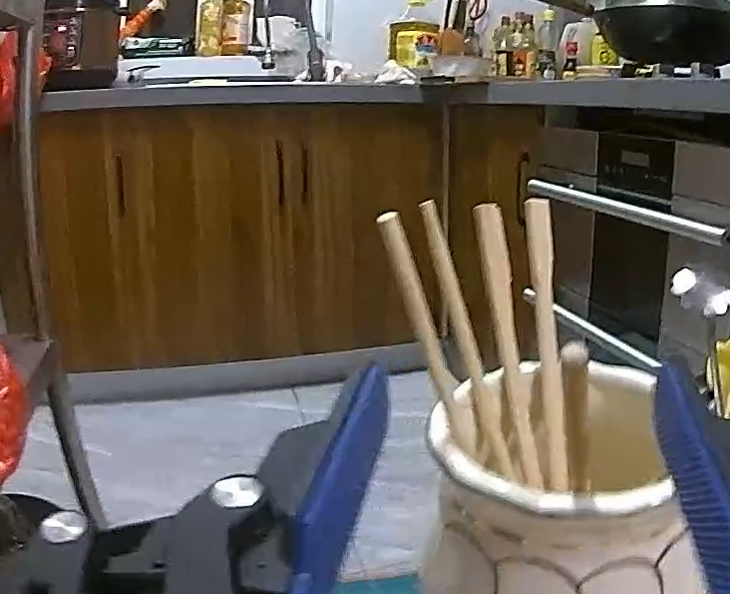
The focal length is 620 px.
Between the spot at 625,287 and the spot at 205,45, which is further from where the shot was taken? the spot at 205,45
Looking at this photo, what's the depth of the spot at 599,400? around 20 cm
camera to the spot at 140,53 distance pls around 183 cm
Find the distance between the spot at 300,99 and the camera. around 142 cm
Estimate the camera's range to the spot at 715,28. around 95 cm
